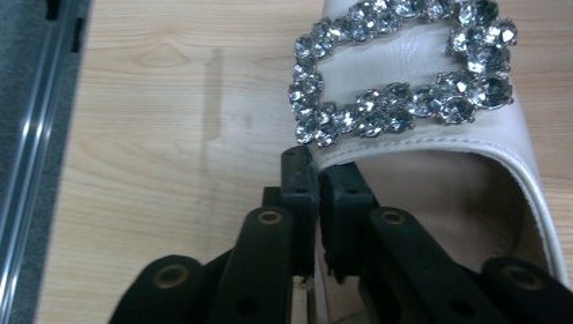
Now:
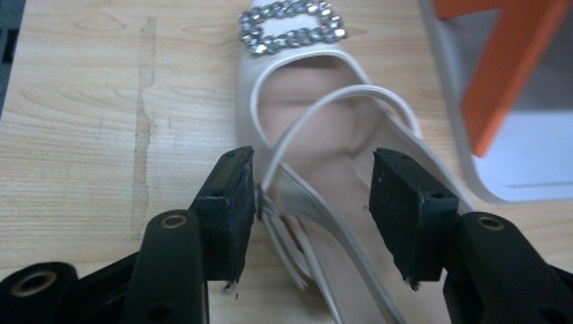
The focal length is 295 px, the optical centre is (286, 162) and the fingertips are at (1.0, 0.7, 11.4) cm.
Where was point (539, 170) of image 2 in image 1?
out of view
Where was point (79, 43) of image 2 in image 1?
[138, 83]
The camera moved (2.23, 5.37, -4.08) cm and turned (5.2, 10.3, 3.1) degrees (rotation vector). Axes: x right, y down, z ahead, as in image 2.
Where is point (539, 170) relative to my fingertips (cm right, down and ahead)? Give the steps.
Match in image 1: out of view, so can't triangulate
Estimated depth ~ 19.3 cm
Right of the camera ~ 16.8 cm
Down from the camera ~ 0.6 cm
Offset = (right, down, depth) - fingertips = (16.8, 0.6, 19.3) - (1.0, 0.7, 11.4) = (15.8, -0.1, 7.9) cm
Between the fingers? no
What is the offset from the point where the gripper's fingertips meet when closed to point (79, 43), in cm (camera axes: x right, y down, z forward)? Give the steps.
Match in image 1: (138, 83)
Lens distortion: small
With the camera's turn undone = (138, 83) rotated by (-5.2, -10.3, -3.1) degrees = (64, 114)
Parallax in y = 114 - 43 = 71 px
Pixels from centre = 114 - 162 = -48 px
Depth = (focal length * move down - pixels from centre * move ahead) / parallax = (295 * 5.37 - (-48) * (-4.08)) / 71 = (1584.15 - 195.84) / 71 = 1388.31 / 71 = 19.6 cm
Right of the camera ~ -13.9 cm
Down from the camera ~ -8.0 cm
Offset = (right, down, depth) - fingertips = (-13.9, -8.0, 19.6) - (1.0, 0.7, 11.4) = (-14.9, -8.7, 8.2) cm
Between the fingers? no
